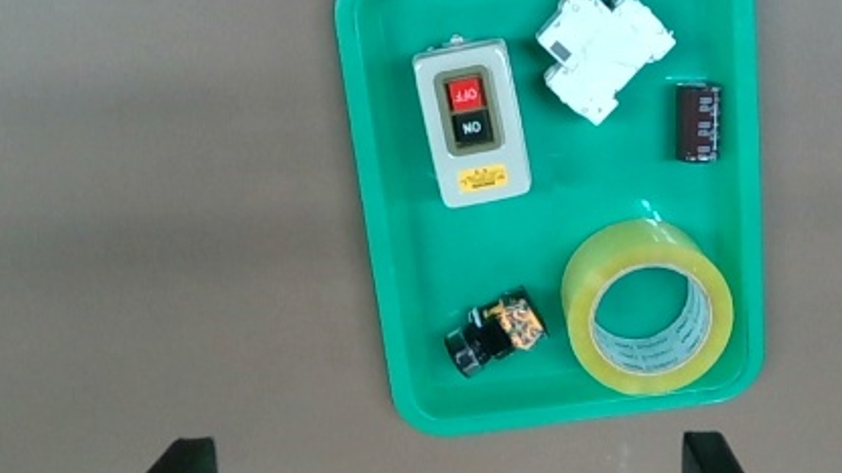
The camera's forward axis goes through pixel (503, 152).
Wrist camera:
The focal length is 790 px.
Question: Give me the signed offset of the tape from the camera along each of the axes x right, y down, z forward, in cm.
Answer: [11.0, 14.5, 54.5]

